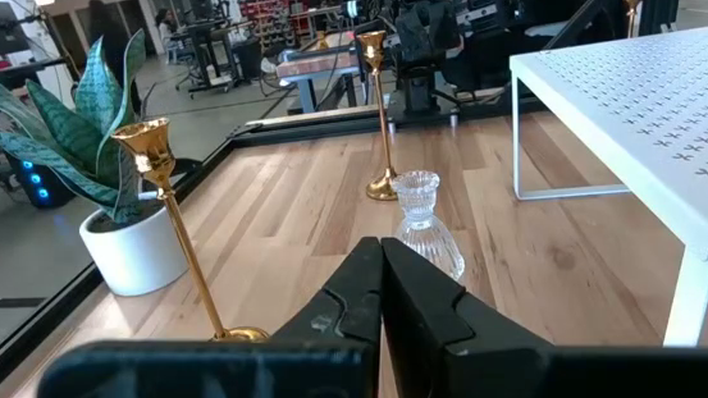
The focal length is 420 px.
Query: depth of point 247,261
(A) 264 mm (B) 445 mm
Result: (B)
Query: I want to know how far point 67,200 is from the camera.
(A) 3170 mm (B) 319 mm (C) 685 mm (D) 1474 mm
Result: (A)
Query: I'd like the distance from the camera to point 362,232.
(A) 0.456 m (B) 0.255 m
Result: (A)
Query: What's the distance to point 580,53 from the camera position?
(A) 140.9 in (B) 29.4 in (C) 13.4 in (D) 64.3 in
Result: (C)
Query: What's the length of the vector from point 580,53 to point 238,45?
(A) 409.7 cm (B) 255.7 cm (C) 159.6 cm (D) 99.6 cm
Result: (A)
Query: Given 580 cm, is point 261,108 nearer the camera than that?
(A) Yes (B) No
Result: (A)
